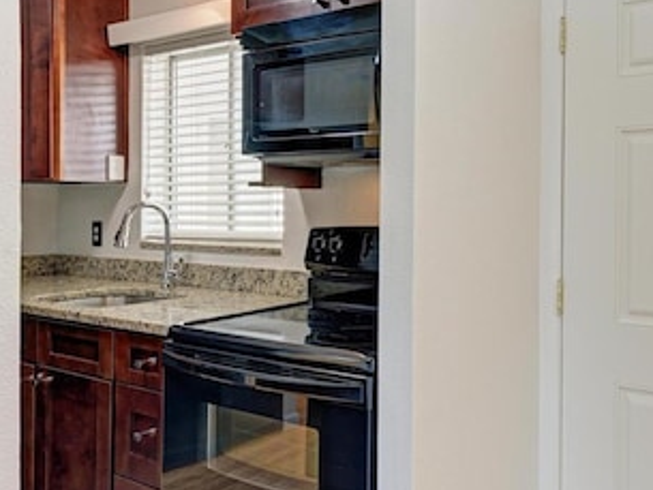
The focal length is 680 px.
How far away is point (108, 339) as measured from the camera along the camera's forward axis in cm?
243

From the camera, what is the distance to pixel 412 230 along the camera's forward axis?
5.01 feet

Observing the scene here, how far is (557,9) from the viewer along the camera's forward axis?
6.29 feet

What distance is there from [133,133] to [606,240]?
229cm

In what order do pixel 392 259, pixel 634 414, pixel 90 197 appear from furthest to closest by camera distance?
pixel 90 197, pixel 634 414, pixel 392 259

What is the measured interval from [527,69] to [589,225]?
1.64 ft

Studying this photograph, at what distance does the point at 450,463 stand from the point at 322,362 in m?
0.40

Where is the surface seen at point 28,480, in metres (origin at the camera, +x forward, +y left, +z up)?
(2.81, 1.05, -0.86)

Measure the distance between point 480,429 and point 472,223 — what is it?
21.5 inches

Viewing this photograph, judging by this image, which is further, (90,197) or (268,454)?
(90,197)

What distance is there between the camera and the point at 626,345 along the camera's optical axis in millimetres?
1846

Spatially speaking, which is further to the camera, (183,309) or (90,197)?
(90,197)

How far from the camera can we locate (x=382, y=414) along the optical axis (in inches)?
63.3

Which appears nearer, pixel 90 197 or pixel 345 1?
pixel 345 1

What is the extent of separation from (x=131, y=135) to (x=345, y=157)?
155 cm

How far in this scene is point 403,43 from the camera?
1519 millimetres

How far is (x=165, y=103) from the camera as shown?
10.6 feet

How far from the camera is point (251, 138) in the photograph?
7.58ft

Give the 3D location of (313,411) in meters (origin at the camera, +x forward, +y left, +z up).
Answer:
(1.76, 0.02, -0.41)

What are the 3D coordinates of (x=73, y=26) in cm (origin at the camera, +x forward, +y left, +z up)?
(316, 107, 96)

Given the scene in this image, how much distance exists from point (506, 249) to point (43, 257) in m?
2.70

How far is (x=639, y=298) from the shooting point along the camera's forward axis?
5.94 ft

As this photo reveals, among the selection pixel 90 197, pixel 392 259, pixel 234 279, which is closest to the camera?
pixel 392 259
